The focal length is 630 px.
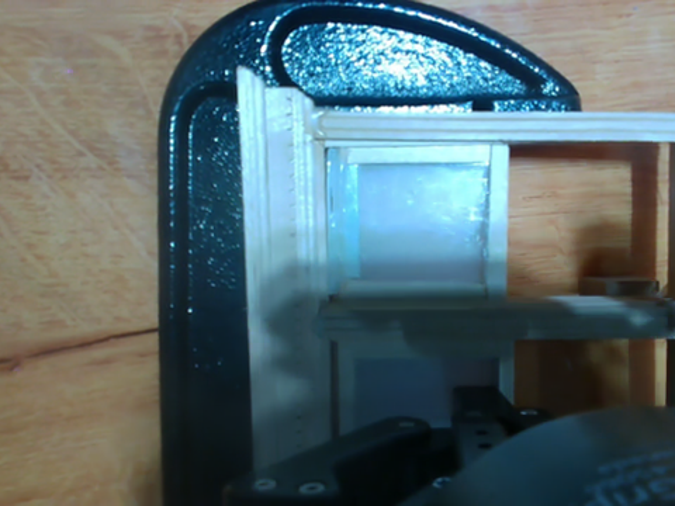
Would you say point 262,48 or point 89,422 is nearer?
point 262,48

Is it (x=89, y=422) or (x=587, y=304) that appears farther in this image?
(x=89, y=422)

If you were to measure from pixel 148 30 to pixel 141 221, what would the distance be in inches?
2.62

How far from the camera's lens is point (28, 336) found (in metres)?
0.23

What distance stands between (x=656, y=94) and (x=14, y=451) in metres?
0.27

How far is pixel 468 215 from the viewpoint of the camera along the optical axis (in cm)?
20.6

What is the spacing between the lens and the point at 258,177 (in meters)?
0.20

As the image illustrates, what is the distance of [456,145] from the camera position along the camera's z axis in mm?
202

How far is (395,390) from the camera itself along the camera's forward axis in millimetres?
214

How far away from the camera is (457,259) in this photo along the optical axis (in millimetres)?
208

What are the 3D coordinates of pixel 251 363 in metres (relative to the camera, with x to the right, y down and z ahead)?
(-0.027, 0.034, 0.199)

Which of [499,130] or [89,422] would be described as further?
[89,422]

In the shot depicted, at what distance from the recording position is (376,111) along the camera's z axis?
20.7 cm

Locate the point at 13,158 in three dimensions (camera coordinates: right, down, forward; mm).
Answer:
(-113, -33, 230)

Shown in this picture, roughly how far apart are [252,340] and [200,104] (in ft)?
0.26

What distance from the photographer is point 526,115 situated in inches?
7.70

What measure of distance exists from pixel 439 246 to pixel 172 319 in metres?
0.09

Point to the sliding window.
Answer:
(474, 253)
